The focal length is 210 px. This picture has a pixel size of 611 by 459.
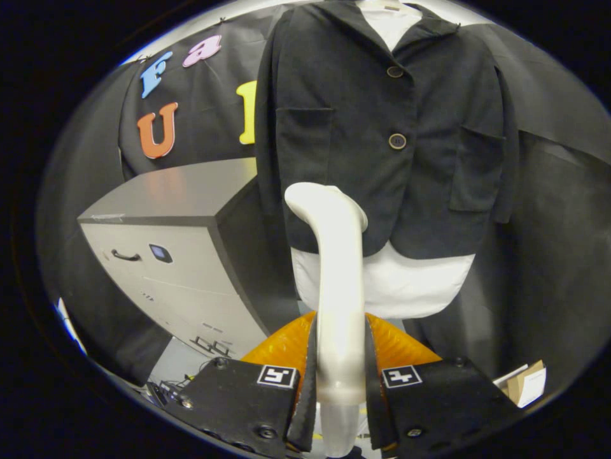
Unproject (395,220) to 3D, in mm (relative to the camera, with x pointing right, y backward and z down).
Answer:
(130, -277, -16)

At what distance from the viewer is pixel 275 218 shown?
433 mm

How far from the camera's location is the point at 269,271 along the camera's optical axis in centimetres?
43.0

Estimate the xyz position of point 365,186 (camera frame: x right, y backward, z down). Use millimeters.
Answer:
(79, -264, -67)

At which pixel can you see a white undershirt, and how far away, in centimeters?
(403,280), 31.8 centimeters

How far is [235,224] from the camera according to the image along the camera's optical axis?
11.00 inches

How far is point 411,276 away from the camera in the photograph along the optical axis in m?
0.313

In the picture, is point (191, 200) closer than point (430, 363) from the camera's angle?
No

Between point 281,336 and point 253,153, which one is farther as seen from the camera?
point 253,153

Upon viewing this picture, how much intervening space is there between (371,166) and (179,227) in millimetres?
273

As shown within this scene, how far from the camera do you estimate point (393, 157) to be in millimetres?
236

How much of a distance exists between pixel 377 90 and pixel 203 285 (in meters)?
0.429

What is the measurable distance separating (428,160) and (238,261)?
12.53 inches

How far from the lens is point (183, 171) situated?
437 millimetres

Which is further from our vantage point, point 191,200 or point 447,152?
point 191,200

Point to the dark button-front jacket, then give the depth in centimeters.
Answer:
(377, 127), 22.5 centimeters

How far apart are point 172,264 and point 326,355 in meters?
0.310

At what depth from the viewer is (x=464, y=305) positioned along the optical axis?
2.218 ft

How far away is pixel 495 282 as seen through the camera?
1.628ft
